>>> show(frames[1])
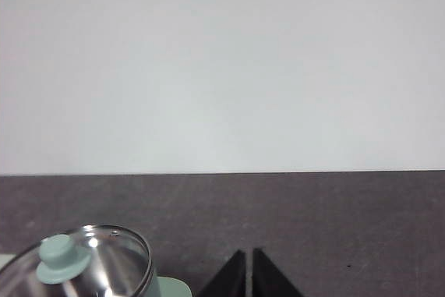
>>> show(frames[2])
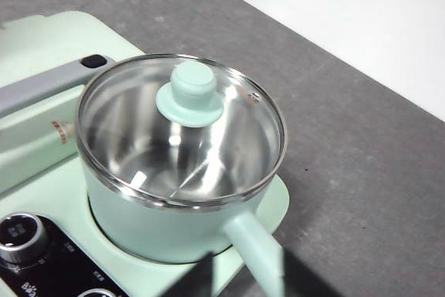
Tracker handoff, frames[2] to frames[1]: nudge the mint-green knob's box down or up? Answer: down
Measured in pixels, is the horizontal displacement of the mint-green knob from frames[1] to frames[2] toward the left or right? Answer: right
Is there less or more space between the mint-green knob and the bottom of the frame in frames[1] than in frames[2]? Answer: less
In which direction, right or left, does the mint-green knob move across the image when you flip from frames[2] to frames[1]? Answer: left
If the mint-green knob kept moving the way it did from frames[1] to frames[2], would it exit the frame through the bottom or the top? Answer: the top
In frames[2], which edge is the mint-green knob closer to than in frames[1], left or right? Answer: right
